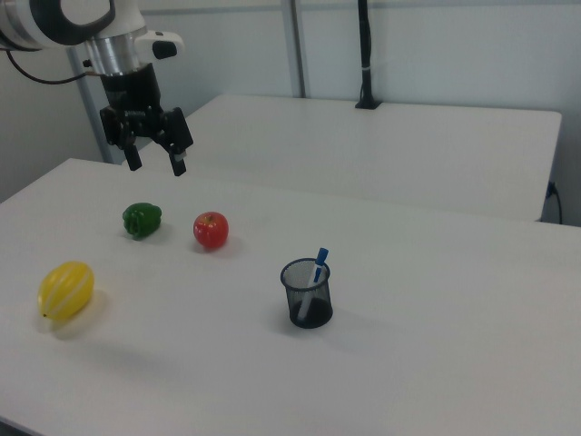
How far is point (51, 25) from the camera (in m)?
0.638
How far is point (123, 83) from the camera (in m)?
0.764
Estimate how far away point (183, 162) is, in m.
0.840
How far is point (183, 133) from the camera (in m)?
0.816
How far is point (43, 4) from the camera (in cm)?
62.5
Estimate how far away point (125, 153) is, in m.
0.874
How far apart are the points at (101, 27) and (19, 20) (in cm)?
9.4
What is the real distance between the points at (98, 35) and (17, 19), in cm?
10.6
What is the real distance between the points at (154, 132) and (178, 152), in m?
0.044
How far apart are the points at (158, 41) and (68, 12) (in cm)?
13.9
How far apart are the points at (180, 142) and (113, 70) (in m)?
0.132
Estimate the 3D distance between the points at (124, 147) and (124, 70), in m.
0.150
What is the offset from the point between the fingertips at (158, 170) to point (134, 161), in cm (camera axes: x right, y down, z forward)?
-4.1, -1.6, 1.2
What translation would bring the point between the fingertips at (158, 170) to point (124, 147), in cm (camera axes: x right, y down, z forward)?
-5.0, -3.5, -1.0
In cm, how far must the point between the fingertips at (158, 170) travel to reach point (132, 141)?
6.3
